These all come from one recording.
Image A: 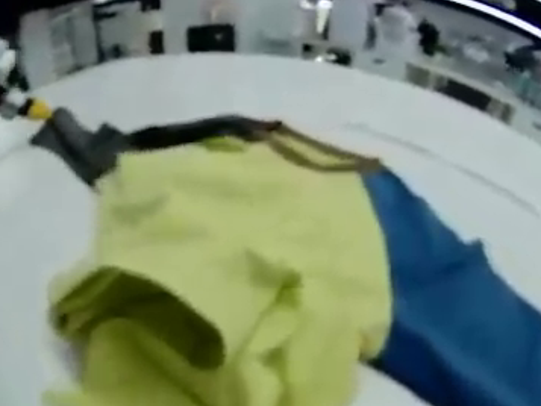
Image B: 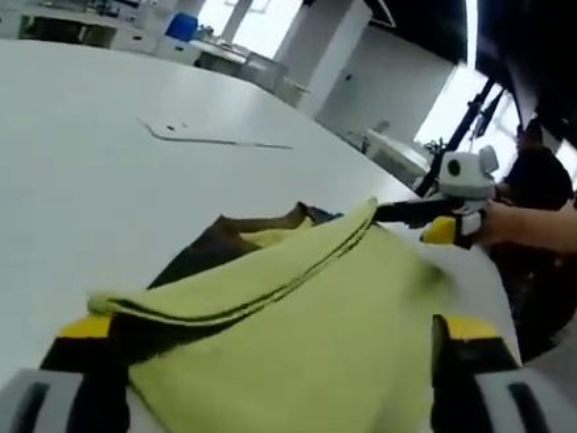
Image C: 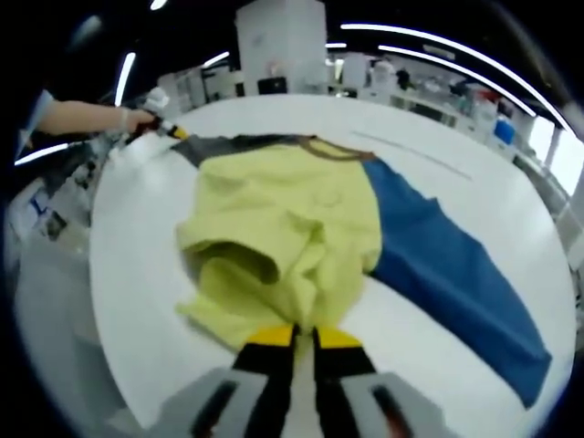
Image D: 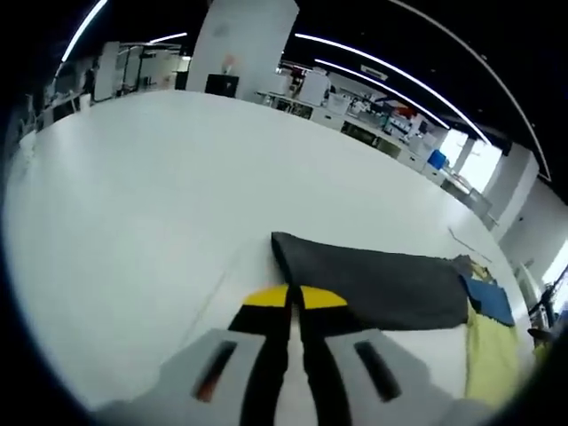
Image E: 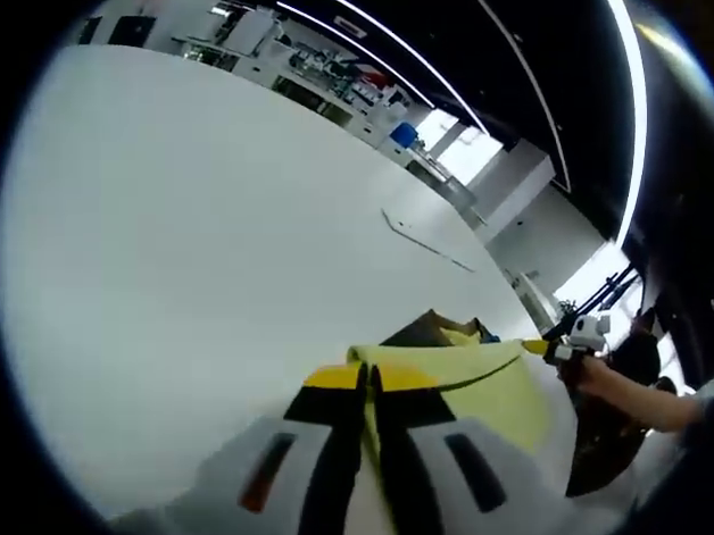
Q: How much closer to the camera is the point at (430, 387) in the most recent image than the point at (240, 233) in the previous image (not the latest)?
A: 0.099 m
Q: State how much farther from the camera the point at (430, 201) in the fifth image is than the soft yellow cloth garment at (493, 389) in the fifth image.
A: 0.568 m
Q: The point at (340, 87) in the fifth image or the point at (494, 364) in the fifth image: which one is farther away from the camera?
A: the point at (340, 87) in the fifth image
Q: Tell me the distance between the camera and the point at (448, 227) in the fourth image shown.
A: 0.400 m
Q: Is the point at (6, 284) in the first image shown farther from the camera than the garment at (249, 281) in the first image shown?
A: yes
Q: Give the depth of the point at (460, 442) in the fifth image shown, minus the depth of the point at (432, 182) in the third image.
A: -0.192 m
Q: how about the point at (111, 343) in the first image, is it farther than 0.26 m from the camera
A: no
